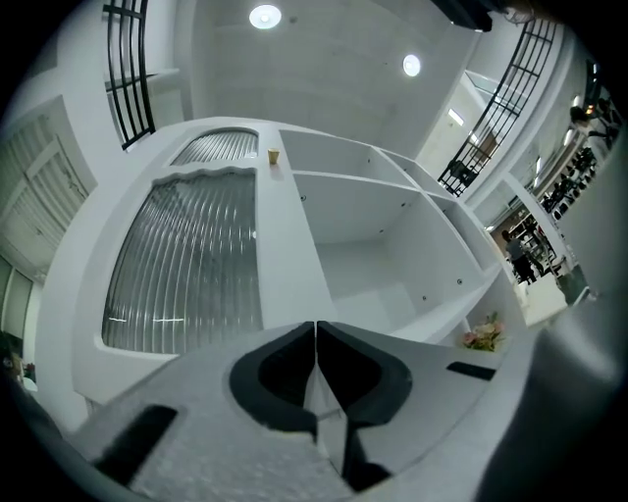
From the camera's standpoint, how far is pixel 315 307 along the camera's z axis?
121 mm

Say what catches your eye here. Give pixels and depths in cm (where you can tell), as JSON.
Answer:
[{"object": "small tan knob", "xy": [275, 157], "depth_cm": 21.2}, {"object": "cabinet door", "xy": [186, 256]}, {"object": "open shelves", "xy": [374, 234], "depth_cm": 52.7}]

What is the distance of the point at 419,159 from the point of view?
426.4 cm

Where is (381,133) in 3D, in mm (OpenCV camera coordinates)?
(2205, -3830, 3897)

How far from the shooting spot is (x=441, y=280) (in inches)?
13.52

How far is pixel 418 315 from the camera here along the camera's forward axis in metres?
0.410

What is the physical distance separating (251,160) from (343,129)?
5.264m

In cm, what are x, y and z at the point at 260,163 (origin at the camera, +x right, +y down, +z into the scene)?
(-8.6, -13.9, 21.1)

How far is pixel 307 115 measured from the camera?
347.0 centimetres

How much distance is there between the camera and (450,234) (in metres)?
0.309

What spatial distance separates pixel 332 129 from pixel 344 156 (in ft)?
15.571

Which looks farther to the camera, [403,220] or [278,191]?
[403,220]

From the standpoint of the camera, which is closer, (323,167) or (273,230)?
(273,230)

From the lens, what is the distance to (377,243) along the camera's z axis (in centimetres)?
55.3

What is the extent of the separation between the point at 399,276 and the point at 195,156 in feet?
2.217

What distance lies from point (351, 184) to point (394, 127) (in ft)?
18.582

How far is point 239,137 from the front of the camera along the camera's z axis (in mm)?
292

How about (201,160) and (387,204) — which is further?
(387,204)
